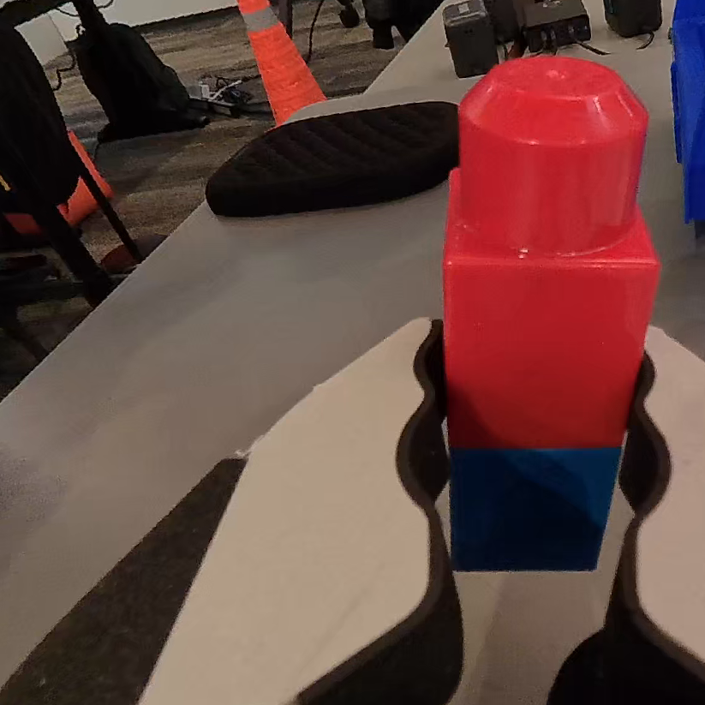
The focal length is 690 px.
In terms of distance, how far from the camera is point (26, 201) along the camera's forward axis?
2.626 feet

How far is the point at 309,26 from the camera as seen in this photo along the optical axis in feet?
14.722

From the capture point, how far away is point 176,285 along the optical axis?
448 mm

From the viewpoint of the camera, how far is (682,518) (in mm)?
75

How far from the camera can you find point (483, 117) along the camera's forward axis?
89 mm

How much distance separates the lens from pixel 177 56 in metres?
4.817

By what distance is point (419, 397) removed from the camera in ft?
0.339

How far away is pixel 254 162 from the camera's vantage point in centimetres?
52.3
